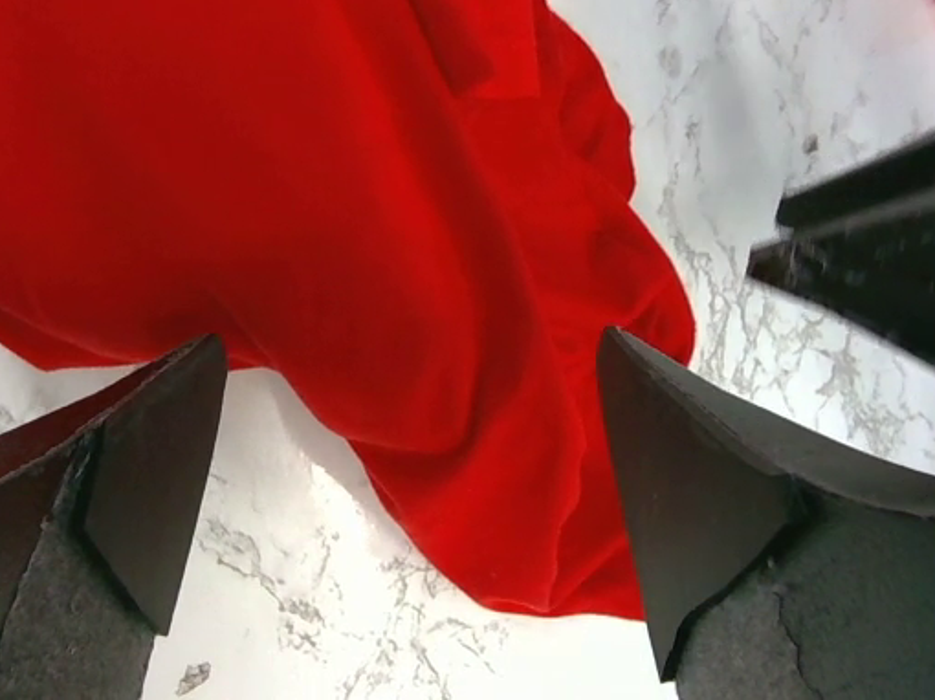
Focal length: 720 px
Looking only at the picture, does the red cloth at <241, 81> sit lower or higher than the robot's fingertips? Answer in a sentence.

The red cloth at <241, 81> is higher in the picture.

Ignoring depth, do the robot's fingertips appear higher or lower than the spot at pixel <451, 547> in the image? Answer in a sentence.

In the image, the robot's fingertips appear higher than the spot at pixel <451, 547>.

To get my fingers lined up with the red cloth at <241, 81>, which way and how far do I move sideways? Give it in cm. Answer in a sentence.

Lining my fingers up with the red cloth at <241, 81> takes a sideways move of 3.6 cm to the left.

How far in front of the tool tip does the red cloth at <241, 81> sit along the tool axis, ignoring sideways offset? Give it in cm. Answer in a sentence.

Measured along the approach axis, the fingertips are short of the red cloth at <241, 81> by 4.7 cm.

